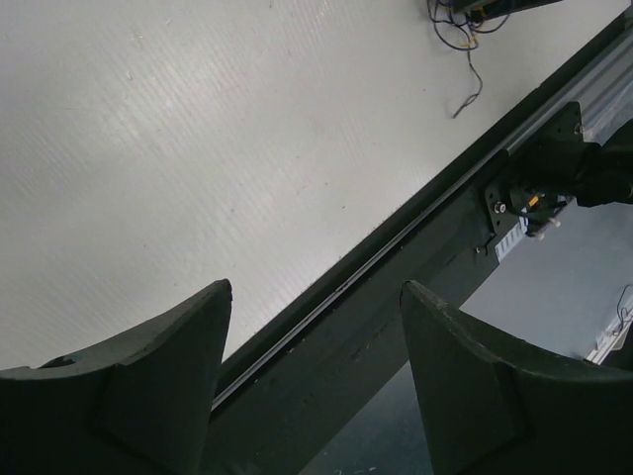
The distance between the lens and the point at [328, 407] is 15.5 in.
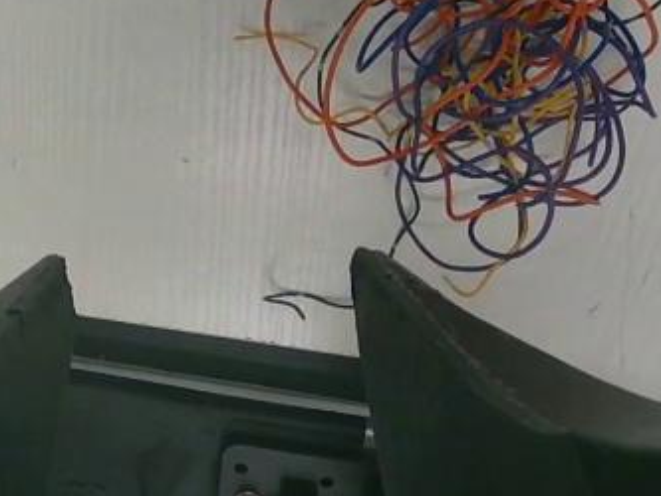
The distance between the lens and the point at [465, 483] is 3.5 in.
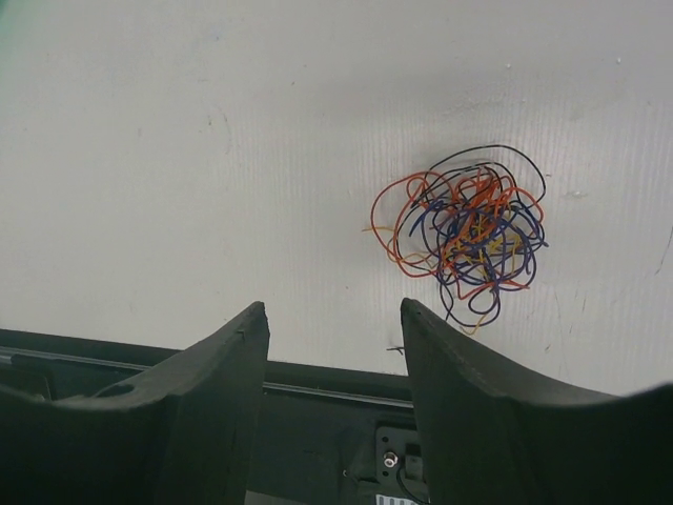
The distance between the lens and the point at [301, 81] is 13.2 in.
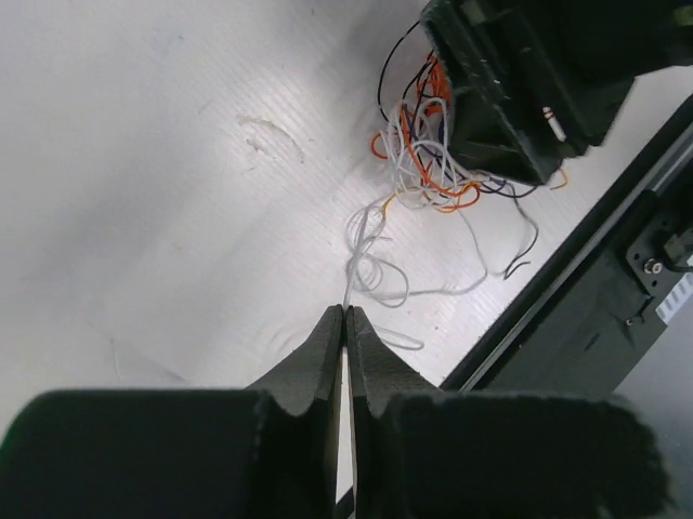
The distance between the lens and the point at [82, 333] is 10.0 in.
